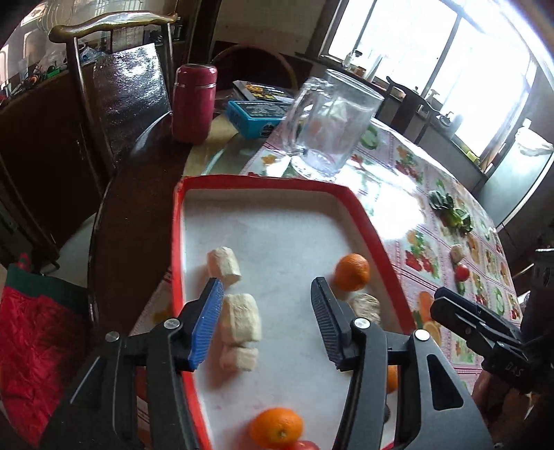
Which of the spot at [309, 126] and the chair near [114, 80] is at the greater distance from the camera?
The chair near [114, 80]

Which of the red-rimmed tray near [366, 221] and the maroon flask near [194, 103] is at the greater distance from the camera?
The maroon flask

Which of the spot at [166, 228] and the blue box near [256, 115] is at the greater distance from the camera?
The blue box near [256, 115]

Which of the spot at [375, 309] and the spot at [390, 189] is at the greater distance from the camera?
The spot at [390, 189]

Which of the spot at [127, 262] and the spot at [143, 103] is at the greater distance from the camera?
The spot at [143, 103]

